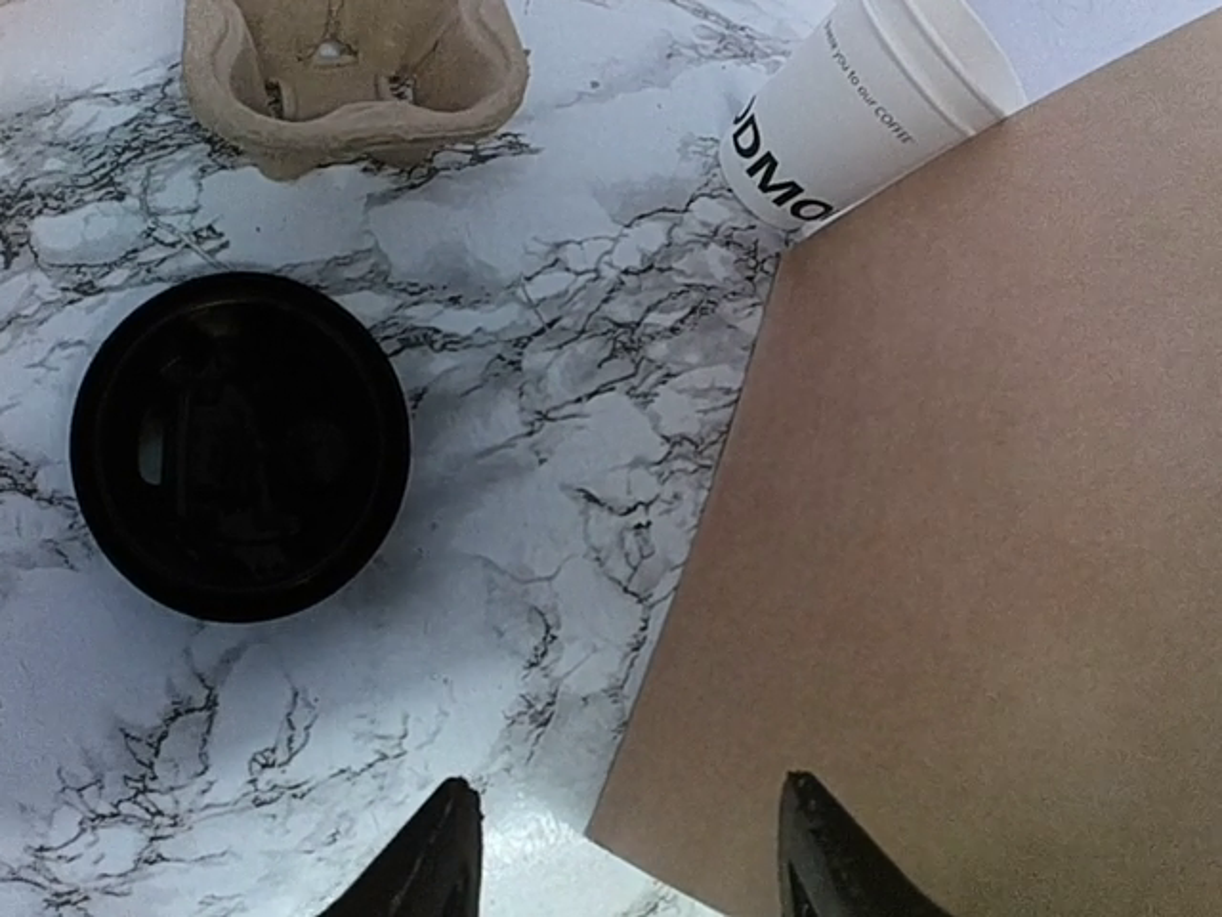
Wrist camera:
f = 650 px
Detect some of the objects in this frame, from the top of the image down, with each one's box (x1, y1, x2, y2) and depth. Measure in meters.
1. white paper cup: [720, 0, 1025, 229], 0.194 m
2. cardboard cup carrier: [183, 0, 527, 180], 0.177 m
3. brown cardboard box: [592, 13, 1222, 917], 0.133 m
4. black round lid: [71, 273, 411, 623], 0.152 m

